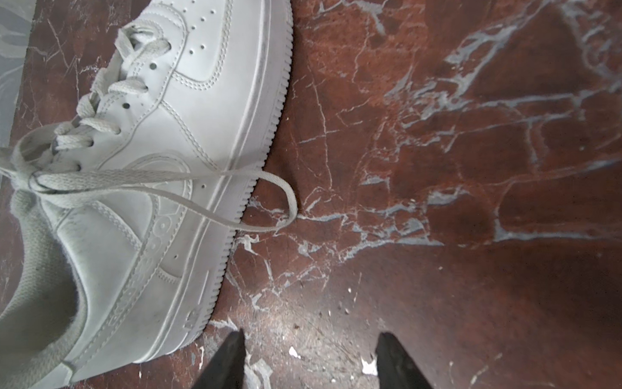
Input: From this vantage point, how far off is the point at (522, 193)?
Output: 0.128 m.
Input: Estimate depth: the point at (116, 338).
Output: About 0.163 m from the camera.
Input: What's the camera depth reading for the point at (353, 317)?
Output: I'd estimate 0.166 m.
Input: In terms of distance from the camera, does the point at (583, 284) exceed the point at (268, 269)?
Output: no
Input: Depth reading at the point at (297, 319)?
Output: It's 0.185 m away.
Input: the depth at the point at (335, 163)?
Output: Depth: 0.175 m.
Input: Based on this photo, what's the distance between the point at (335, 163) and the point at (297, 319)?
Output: roughly 0.094 m
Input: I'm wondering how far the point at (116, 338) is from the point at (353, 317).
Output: Just about 0.131 m.
